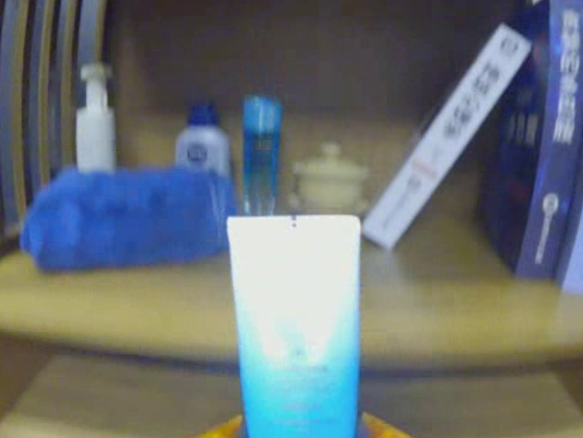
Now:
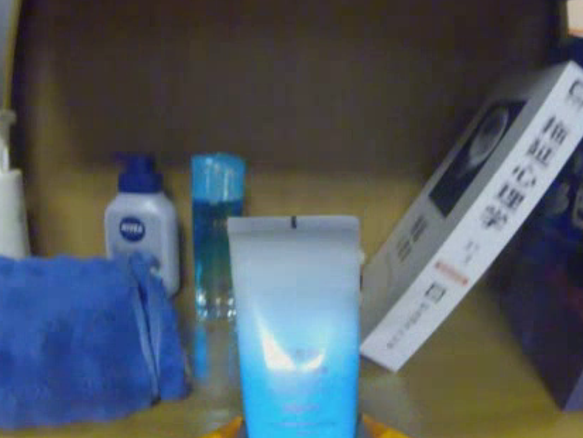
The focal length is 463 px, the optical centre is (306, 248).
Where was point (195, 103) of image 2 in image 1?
[245, 65]
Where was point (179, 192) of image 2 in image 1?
[233, 128]
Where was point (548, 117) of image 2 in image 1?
[485, 63]
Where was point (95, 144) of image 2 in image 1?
[166, 94]
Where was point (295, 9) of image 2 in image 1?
out of view
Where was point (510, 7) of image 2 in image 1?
out of view
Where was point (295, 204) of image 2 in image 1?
[318, 137]
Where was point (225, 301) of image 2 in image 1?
[266, 204]
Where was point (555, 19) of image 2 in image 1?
out of view
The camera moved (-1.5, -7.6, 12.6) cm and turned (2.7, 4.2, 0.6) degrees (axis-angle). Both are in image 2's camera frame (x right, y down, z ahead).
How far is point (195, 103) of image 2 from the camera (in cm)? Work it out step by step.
Same point in image 1: (245, 65)
Lens distortion: too large to triangulate
Estimated depth ≈ 37.7 cm
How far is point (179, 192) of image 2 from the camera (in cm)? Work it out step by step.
Same point in image 1: (233, 128)
Lens distortion: too large to triangulate
Estimated depth ≈ 40.0 cm
